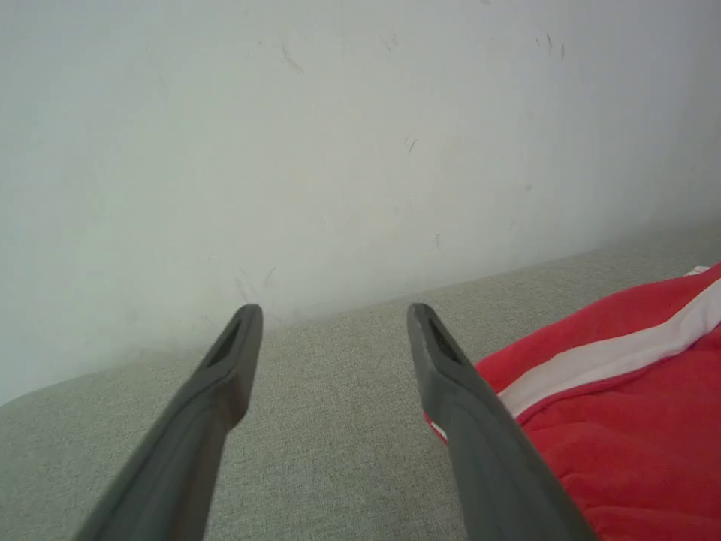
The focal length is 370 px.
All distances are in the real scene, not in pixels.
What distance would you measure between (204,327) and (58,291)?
6.91 inches

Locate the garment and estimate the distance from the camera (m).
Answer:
(680, 406), 0.205 m

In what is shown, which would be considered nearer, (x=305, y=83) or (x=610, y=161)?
(x=305, y=83)

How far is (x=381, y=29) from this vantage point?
0.356 meters

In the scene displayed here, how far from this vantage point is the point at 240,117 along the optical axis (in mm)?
372

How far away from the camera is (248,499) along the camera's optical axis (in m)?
0.214

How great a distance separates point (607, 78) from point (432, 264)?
12.20 inches

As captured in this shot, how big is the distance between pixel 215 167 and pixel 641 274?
0.436 metres

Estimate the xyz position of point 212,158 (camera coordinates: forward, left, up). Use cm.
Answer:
(38.7, 15.9, 12.1)

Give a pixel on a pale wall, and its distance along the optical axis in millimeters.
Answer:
(289, 136), 392 millimeters

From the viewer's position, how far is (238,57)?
34.3cm

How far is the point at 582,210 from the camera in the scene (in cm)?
53.6

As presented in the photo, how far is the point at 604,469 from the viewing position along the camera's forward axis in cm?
17.1

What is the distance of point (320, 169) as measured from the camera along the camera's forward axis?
41.9 cm

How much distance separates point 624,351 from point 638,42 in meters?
0.398

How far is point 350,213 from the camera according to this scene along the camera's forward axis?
0.458 meters

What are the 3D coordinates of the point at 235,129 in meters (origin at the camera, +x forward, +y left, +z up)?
(0.377, 0.131, 0.148)

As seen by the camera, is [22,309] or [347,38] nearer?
[347,38]

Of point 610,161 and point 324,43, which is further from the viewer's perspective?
point 610,161
